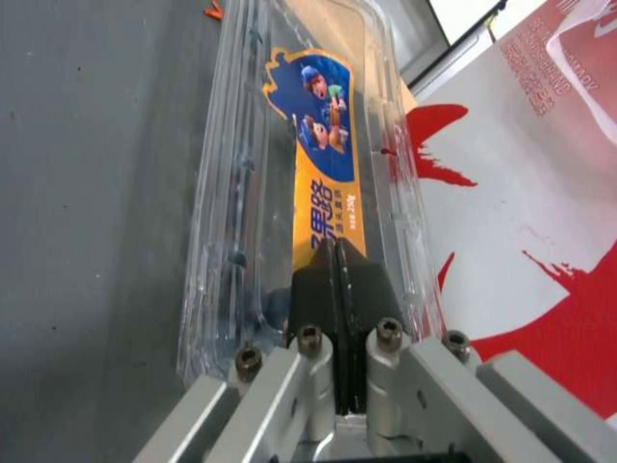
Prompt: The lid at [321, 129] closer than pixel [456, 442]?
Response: Nope.

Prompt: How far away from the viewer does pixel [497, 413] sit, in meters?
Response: 0.067 m.

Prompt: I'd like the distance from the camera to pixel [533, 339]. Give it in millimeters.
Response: 195 mm.

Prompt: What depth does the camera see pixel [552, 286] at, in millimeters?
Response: 196 mm.

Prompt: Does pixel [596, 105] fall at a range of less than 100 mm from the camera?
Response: Nope.

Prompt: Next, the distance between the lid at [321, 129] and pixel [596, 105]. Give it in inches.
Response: 7.4 in.

